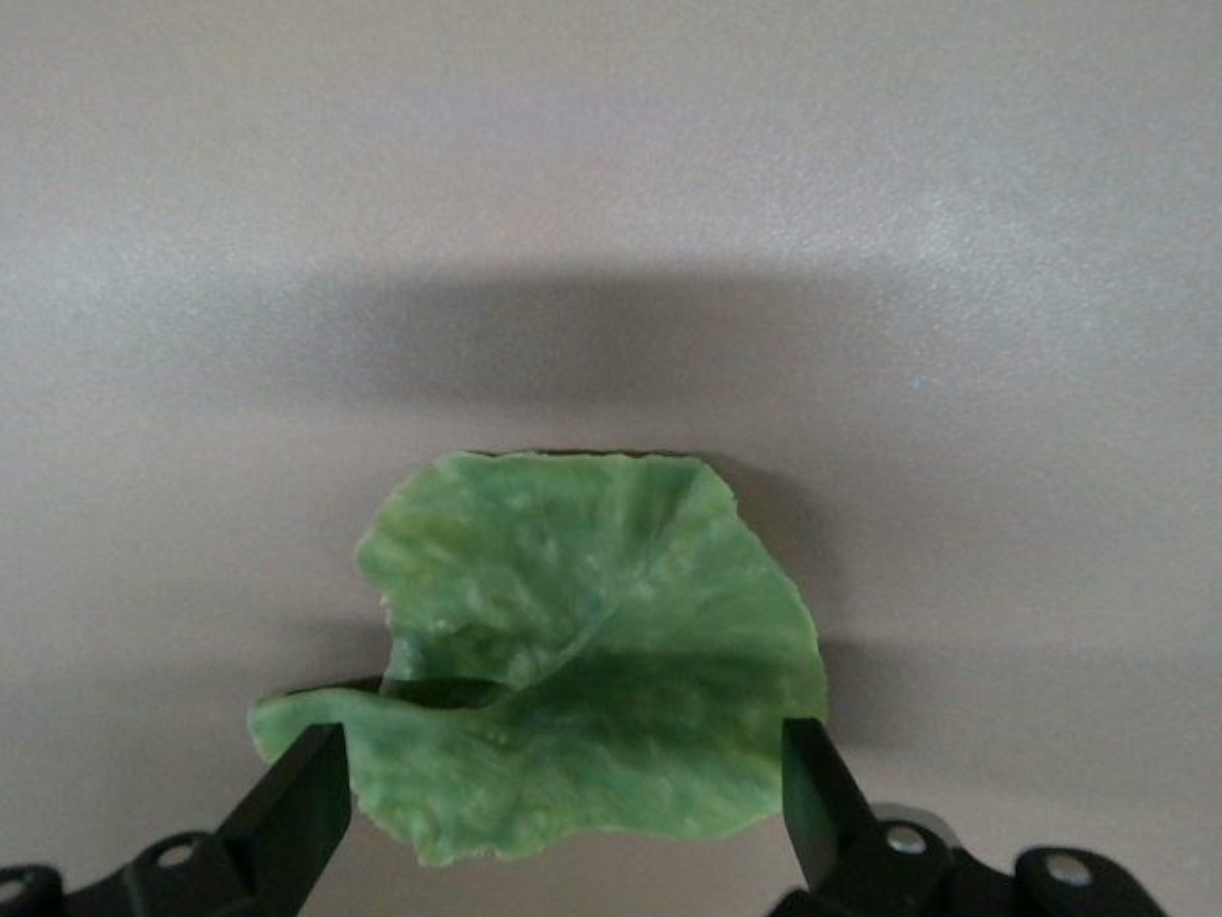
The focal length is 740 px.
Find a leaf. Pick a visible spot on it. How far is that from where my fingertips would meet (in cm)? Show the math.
Where the fingertips would meet: at (566, 730), depth ≈ 16.4 cm
Leaf: at (604, 654), depth ≈ 18.0 cm
Forward = object depth - fingertip depth = 18.0 - 16.4 = 1.6 cm
Right of the fingertips ≈ 0.8 cm
Down from the fingertips ≈ -1.3 cm
Straight-line distance = √(forward² + right² + down²) = √(1.6² + 0.8² + (-1.3)²) = 2.2 cm
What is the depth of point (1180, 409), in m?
0.151
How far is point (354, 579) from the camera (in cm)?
19.4
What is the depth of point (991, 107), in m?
0.146
